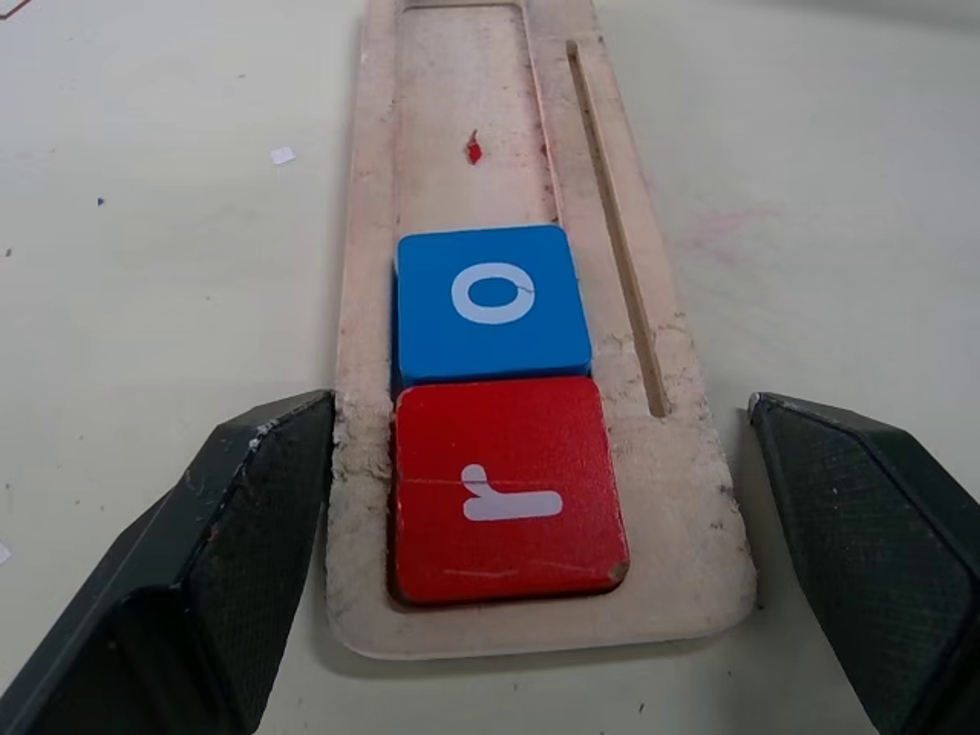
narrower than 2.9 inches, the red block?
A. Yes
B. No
A
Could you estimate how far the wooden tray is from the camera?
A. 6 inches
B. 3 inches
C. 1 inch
A
